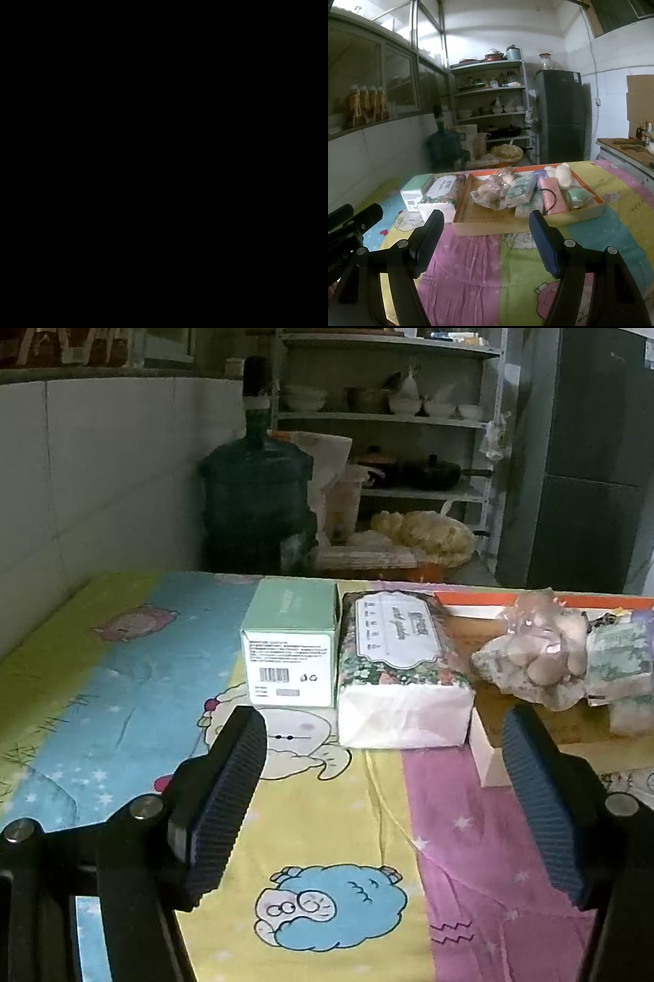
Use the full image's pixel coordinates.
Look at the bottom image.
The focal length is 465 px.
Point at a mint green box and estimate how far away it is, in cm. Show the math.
Position in the image: (292, 643)
Edges: (242, 641), (336, 645)
Size in the image = sqrt((336 - 242)^2 + (645 - 641)^2) = 94 px
Actual size ≈ 6.5 cm
Depth = focal length * actual size / size in the image = 465 * 6.5 / 94 = 32.2 cm
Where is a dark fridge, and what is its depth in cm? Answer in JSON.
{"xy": [590, 458], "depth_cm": 186.7}
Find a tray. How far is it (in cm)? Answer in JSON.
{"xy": [488, 756], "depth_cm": 25.8}
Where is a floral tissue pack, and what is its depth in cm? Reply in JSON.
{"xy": [400, 662], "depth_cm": 29.2}
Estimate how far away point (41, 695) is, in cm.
29.8
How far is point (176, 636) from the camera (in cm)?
40.5
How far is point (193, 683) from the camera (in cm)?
34.5
